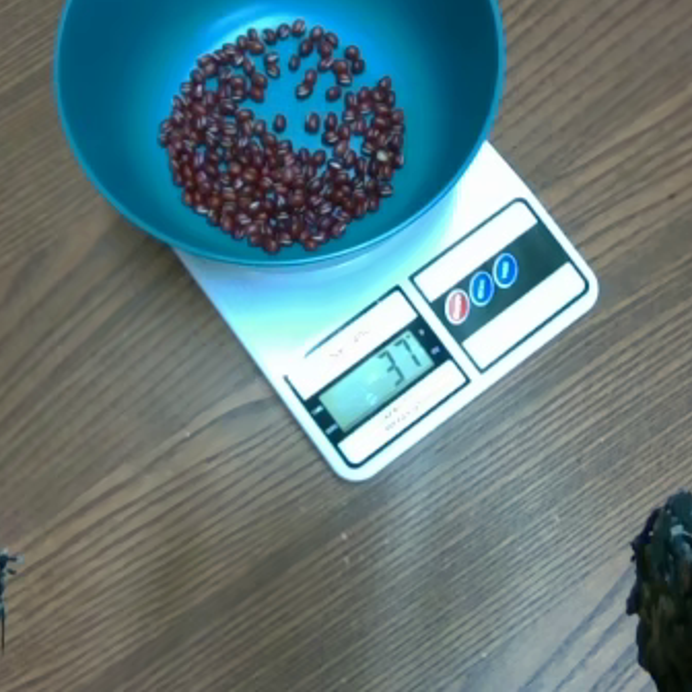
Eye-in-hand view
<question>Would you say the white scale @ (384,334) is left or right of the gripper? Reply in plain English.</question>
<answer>In the photo, the white scale @ (384,334) is found to the right of the gripper.</answer>
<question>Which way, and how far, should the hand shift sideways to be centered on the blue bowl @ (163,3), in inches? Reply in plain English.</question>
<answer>To be in line with the blue bowl @ (163,3), the fingertips should slide 2.7 in left.</answer>
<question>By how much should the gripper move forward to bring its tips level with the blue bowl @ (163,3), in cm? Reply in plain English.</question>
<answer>Looking down the gripper's axis, the fingertips are behind the blue bowl @ (163,3) by 25.0 cm.</answer>
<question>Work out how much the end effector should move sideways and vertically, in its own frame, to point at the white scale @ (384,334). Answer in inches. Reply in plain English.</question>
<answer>To center the white scale @ (384,334) on the tool axis, the gripper moves 1.1 in right and 2.7 in down.</answer>
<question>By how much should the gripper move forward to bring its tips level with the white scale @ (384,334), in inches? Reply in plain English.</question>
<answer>Along where the gripper points, the separation between its tips and the white scale @ (384,334) is 8.0 in.</answer>
